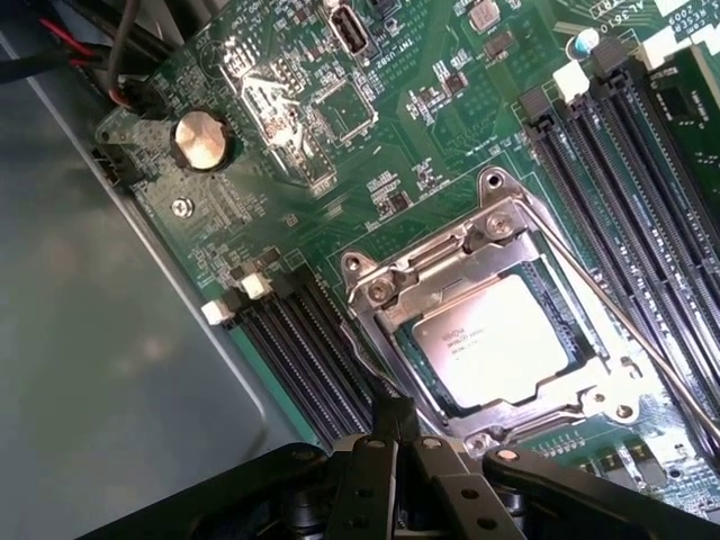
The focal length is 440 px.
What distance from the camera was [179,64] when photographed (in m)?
0.156

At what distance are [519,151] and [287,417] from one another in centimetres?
13.8

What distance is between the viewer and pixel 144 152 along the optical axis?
0.169m

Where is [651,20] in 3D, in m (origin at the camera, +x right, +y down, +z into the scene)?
(0.082, -0.071, 0.123)

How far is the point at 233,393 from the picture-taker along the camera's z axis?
174mm

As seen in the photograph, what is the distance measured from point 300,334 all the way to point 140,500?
0.244 ft

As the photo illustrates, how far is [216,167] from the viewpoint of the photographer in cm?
16.0

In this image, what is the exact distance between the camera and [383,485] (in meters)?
0.087

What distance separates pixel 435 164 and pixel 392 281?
0.043 meters

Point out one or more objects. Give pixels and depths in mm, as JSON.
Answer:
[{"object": "green motherboard", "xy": [371, 135], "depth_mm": 149}, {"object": "coin battery", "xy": [200, 140], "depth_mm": 157}, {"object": "metal-framed socket", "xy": [495, 326], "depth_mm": 150}]

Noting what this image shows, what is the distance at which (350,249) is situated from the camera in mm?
162

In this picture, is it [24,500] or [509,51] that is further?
[509,51]

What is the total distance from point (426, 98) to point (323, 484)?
11.6cm

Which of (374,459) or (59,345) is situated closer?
(374,459)

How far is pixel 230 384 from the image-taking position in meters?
0.175

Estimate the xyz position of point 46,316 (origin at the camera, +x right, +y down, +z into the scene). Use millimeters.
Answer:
(-88, 12, 124)

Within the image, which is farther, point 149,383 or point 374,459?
point 149,383

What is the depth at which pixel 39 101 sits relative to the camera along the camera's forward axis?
0.160 metres
